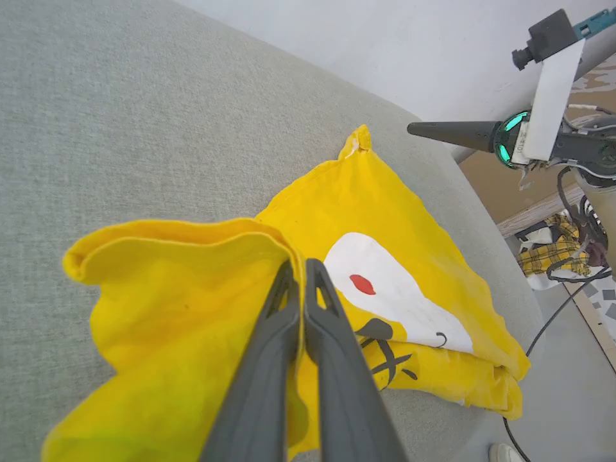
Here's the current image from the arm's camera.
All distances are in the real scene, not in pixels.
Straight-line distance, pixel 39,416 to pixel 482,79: 1.000 metres.
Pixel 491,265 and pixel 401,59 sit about 0.480 metres from each other.
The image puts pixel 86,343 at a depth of 0.132 metres.
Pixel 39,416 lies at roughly 0.116 metres from the camera.
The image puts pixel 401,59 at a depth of 0.663 metres.
